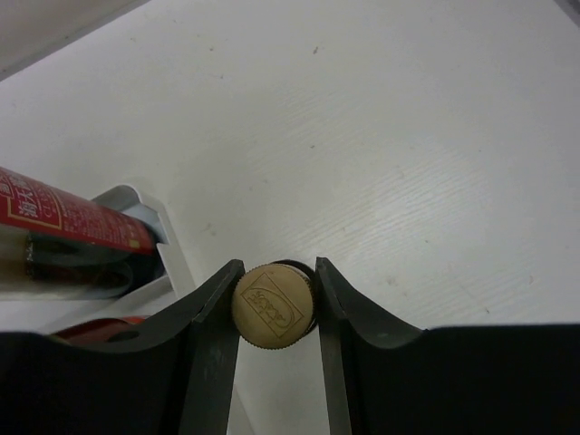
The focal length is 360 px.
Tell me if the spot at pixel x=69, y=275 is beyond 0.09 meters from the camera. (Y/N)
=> Y
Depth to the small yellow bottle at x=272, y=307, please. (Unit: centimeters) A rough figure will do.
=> 12 centimeters
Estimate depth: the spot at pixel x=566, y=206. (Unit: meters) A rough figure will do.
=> 0.25 meters
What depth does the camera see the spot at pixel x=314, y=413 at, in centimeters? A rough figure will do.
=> 25 centimeters
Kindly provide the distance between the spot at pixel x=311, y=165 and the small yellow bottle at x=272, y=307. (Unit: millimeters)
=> 185 millimeters
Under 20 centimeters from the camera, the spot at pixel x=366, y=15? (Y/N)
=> N
